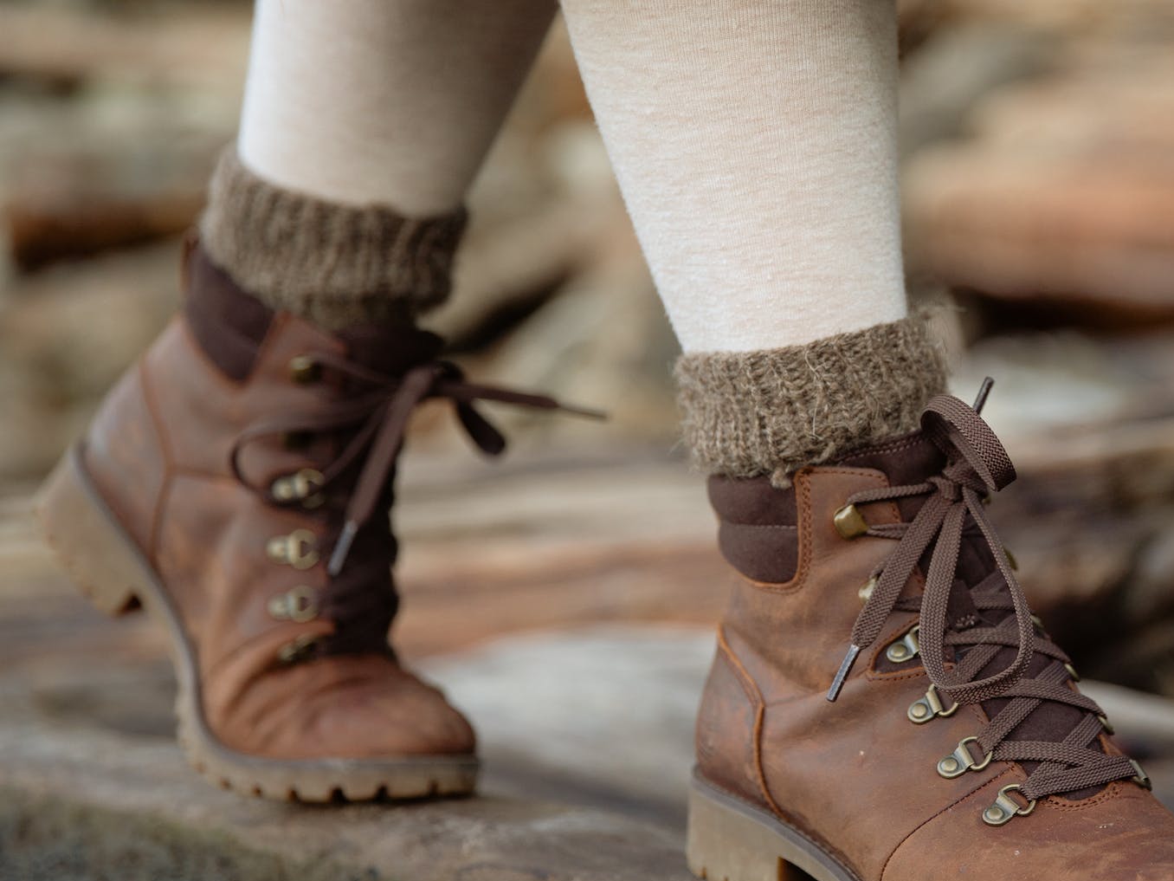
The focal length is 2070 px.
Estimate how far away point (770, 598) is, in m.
0.840
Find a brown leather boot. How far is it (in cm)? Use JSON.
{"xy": [948, 748], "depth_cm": 79.8}
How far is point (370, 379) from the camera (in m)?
0.963
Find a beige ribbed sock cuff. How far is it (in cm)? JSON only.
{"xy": [806, 399], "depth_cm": 79.4}
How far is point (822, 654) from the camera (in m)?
0.827
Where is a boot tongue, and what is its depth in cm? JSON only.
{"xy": [969, 573], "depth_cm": 81.9}
